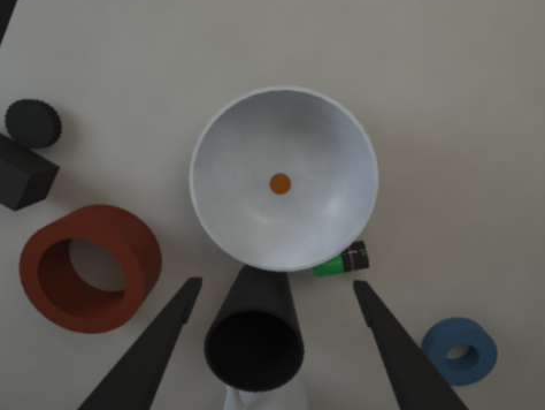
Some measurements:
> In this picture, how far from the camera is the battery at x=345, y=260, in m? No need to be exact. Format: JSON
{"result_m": 0.33}
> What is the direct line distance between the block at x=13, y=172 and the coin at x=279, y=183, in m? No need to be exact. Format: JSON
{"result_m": 0.22}
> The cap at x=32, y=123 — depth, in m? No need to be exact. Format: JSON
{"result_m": 0.32}
